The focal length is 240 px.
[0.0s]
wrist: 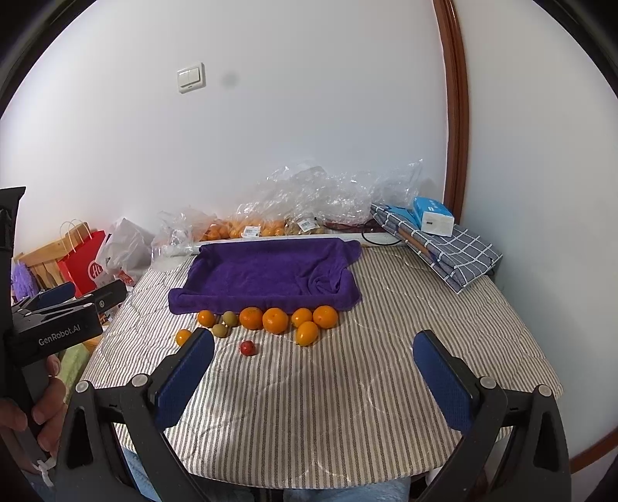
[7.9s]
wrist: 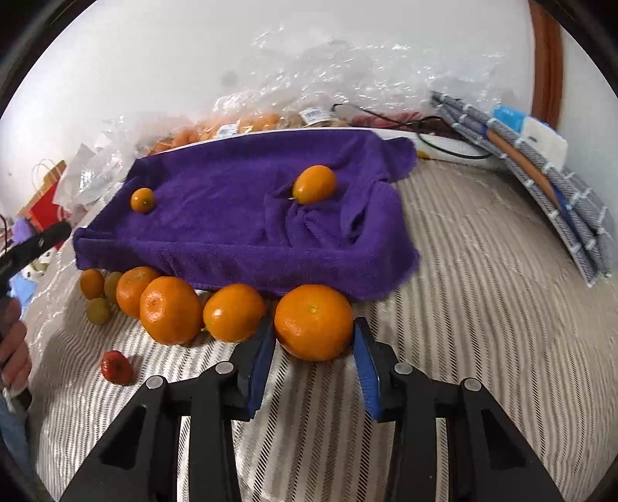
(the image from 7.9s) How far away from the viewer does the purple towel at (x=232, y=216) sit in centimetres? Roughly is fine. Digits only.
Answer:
20
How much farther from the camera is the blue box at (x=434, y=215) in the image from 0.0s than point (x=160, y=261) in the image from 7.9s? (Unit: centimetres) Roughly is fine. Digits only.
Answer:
38
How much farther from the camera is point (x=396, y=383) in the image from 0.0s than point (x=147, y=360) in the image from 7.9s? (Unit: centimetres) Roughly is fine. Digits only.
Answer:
16
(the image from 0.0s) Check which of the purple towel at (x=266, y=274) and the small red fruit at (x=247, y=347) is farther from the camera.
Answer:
purple towel
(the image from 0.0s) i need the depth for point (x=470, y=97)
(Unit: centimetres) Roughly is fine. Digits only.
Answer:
47
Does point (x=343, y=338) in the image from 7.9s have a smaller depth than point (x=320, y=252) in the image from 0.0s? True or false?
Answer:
true
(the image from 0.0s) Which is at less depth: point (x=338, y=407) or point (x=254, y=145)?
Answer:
point (x=338, y=407)
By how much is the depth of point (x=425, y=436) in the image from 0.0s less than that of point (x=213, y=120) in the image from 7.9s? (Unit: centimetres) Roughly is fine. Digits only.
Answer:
17
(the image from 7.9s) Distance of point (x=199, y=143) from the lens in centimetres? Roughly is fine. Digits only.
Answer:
30
